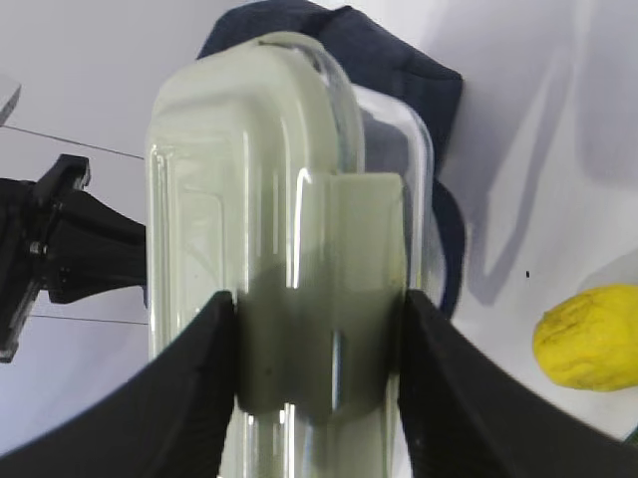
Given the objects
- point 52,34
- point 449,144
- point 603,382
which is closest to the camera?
point 603,382

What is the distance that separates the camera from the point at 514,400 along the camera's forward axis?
0.241ft

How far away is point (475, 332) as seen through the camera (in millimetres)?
338

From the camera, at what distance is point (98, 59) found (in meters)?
0.887

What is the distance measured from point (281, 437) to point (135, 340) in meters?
1.286

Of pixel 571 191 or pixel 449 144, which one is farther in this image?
pixel 449 144

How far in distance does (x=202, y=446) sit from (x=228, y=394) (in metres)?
0.020

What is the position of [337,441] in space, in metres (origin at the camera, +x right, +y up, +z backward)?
(0.003, -0.046, -0.101)

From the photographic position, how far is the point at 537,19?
0.335 metres

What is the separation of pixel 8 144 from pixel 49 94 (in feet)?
0.391

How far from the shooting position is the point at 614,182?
0.270m

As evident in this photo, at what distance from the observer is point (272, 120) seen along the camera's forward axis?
4.06 inches

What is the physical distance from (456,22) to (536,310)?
24.7 centimetres

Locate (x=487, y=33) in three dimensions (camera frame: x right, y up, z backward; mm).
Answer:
(127, 143, -376)

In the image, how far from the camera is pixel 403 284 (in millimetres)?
108

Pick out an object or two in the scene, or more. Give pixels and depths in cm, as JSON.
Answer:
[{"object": "box", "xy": [290, 179], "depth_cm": 10.0}]

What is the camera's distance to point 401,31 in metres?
0.479

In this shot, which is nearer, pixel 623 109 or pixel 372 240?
pixel 372 240
